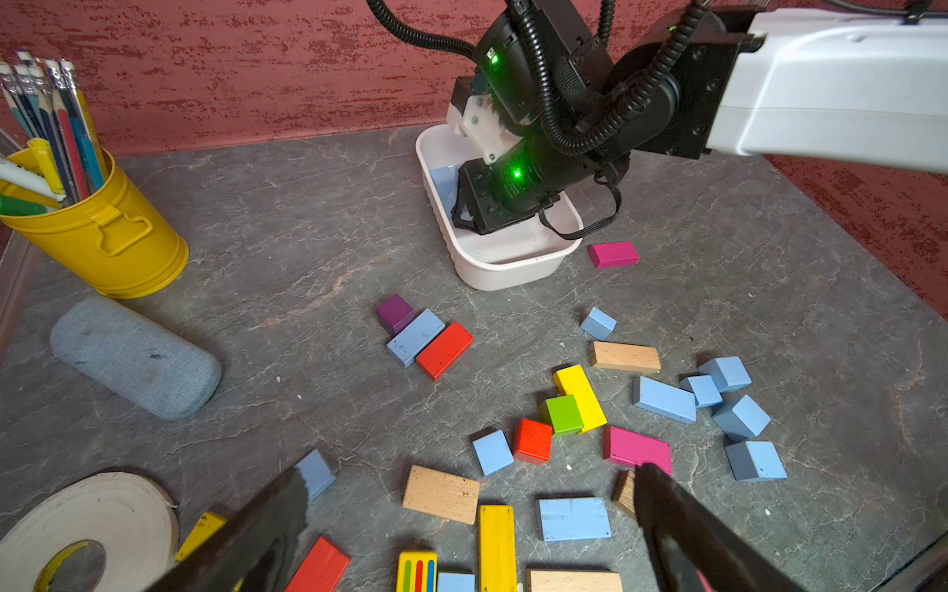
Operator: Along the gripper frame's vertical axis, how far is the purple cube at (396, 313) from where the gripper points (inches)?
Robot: Down: 3.5 inches.
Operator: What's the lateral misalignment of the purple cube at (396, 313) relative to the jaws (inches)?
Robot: Left: 3.1 inches.
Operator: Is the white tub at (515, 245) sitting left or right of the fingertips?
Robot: Right.
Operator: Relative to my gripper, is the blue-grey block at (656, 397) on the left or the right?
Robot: Right.
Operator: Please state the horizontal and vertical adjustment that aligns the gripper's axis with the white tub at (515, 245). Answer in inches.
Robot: Right: 2.4 inches / down: 2.5 inches.
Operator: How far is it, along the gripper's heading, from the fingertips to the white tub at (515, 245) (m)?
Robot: 0.371 meters.
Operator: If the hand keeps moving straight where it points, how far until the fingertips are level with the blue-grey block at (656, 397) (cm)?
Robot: 20.5 centimeters.
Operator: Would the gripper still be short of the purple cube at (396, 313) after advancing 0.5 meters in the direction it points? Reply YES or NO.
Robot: NO.
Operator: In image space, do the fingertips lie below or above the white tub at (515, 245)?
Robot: Below.
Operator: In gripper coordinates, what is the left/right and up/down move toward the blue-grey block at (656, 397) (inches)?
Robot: Right: 7.8 inches / down: 6.4 inches.
